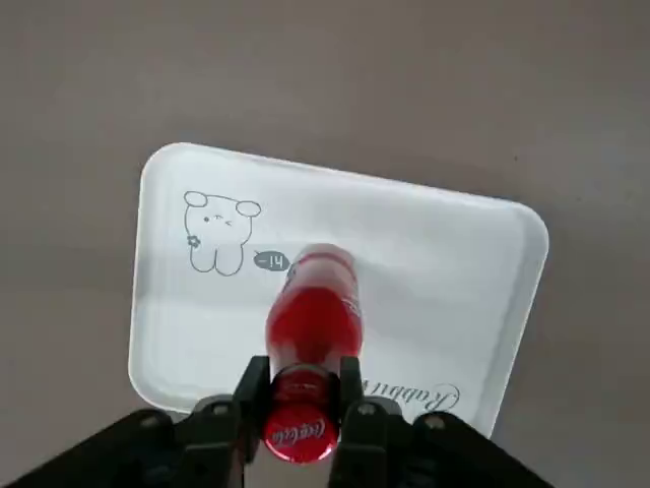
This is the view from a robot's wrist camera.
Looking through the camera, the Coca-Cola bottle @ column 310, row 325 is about 7 in away.
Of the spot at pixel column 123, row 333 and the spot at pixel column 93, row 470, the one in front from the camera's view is the spot at pixel column 93, row 470.
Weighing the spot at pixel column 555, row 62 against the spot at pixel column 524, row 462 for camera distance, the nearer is the spot at pixel column 555, row 62.
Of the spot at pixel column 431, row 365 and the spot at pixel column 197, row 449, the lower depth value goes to the spot at pixel column 197, row 449.
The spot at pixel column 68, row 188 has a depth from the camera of 12 in.
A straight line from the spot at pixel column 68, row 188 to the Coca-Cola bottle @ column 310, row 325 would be 10 in long.
